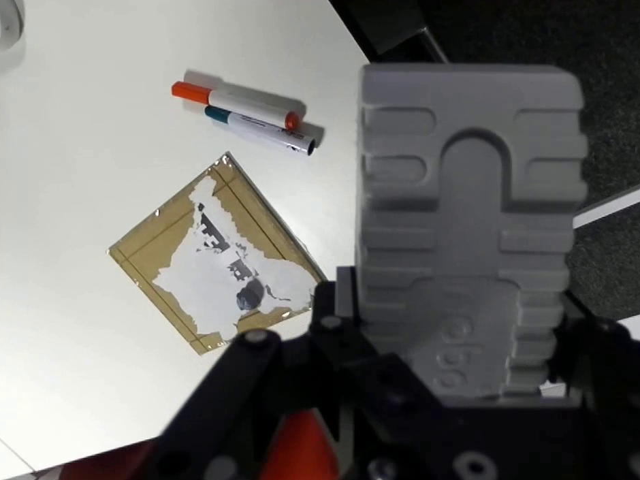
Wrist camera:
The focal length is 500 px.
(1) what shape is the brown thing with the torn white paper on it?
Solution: it's roughly square with straight edges.
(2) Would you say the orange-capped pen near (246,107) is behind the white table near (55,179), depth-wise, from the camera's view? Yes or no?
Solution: no
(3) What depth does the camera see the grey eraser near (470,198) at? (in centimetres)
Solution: 12.5cm
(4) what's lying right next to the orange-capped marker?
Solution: a white marker with a teal cap is lying right next to it.
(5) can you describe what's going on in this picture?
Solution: a black gripper is in front of the camera, with a grey ribbed block right by its jaws. below is a white table with a couple of markers and a flat brown piece covered in torn white paper. there's a dark floor off to the right.
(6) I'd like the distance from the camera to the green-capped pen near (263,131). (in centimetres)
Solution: 47.0cm
